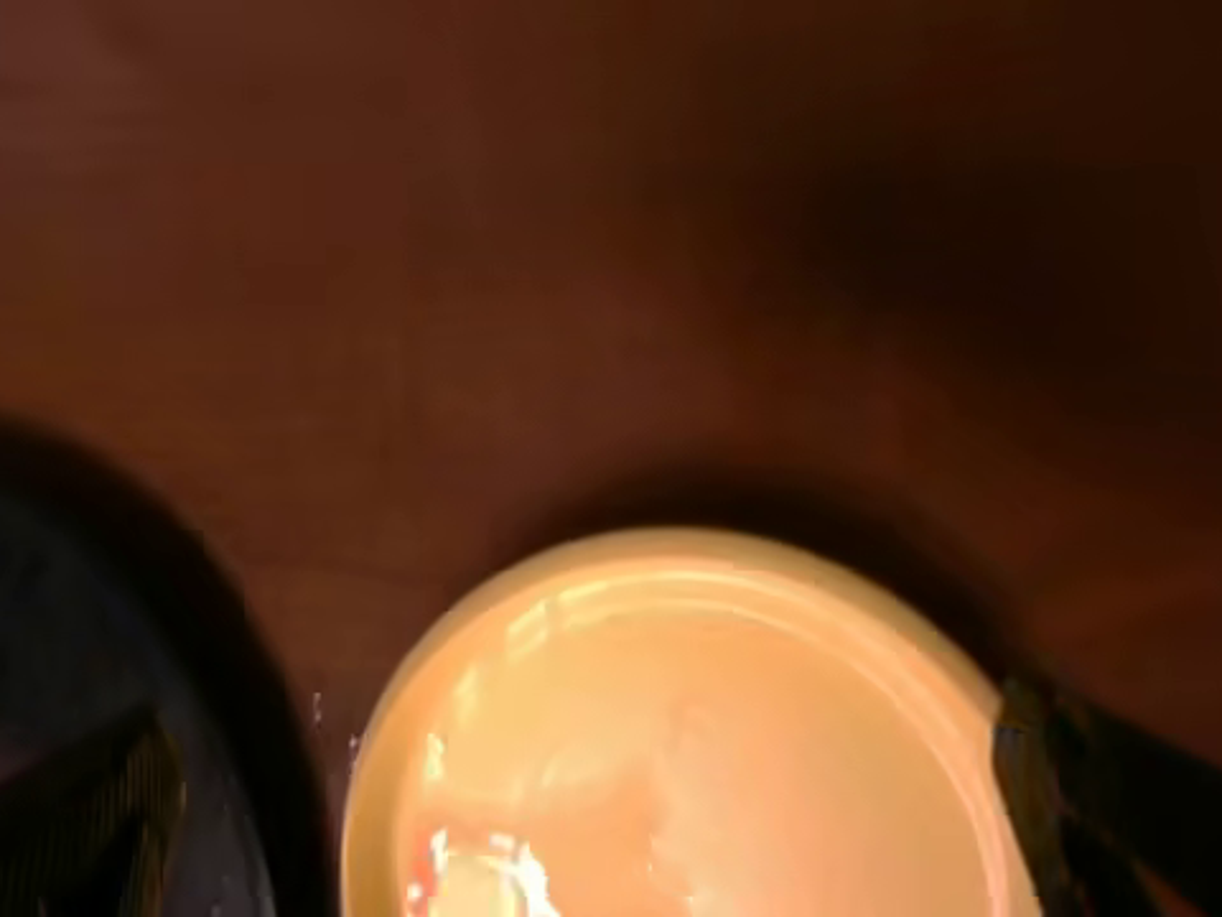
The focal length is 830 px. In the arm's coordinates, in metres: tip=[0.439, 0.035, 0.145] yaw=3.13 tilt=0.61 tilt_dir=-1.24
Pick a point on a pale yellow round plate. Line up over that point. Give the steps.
Pale yellow round plate: at (681, 729)
Where the gripper would land: (680, 650)
Offset right in the image ~ -0.001 m
Offset up in the image ~ -0.022 m
Image right, in the arm's axes = (cos(yaw), sin(yaw)) = (cos(3.13), sin(3.13)) = (-1.000, 0.012)
Image up, in the arm's axes = (-sin(yaw), cos(yaw)) = (-0.012, -1.000)
Move = offset right * image right + offset up * image up = -0.001 * (-1.000, 0.012) + (-0.022) * (-0.012, -1.000) = (0.001, 0.022) m
Goal = tip + move = (0.439, 0.035) + (0.001, 0.022) = (0.440, 0.057) m
Length of the move = sqrt(0.001**2 + 0.022**2) = 0.022 m
Lined up already (within 0.02 m)? 0.022 >= 0.02, so no
